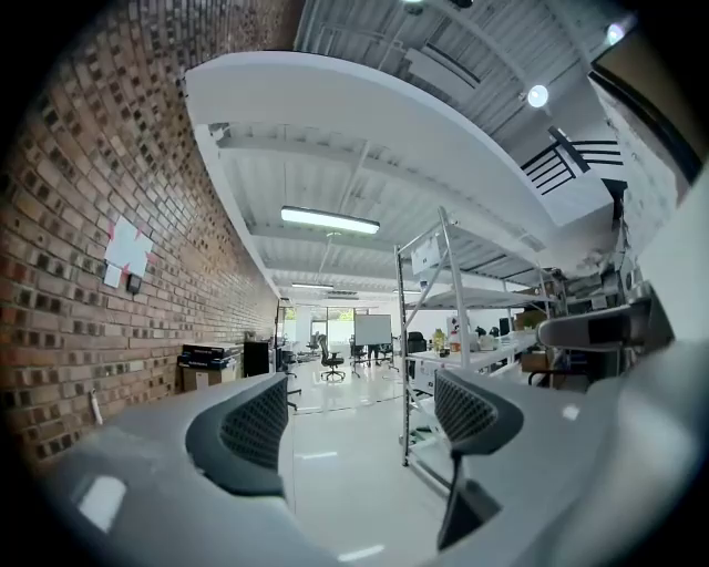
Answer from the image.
The distance of the surface at (465, 230) from the surface at (369, 411) is about 2.6 meters.
The distance of the surface at (299, 399) from the surface at (215, 265) is about 2.4 meters.
The distance of the surface at (382, 142) from the surface at (233, 322) is about 2.5 meters.
The surface at (369, 411) sits deeper in the scene than the surface at (465, 230), by 1.1 meters.
The surface at (215, 265) has a depth from the camera of 1.4 meters.
Between the surface at (233, 322) and the surface at (451, 177), the nearer to the camera turns out to be the surface at (451, 177).
Comparing the surface at (382, 142) with the surface at (299, 399), the object at greater depth is the surface at (299, 399).
